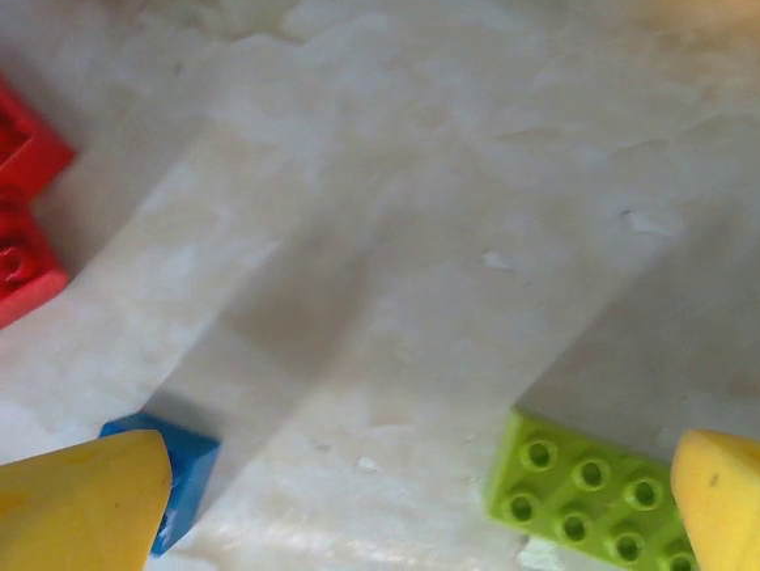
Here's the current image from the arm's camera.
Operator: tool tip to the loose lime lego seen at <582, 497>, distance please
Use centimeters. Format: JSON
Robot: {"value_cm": 8.1}
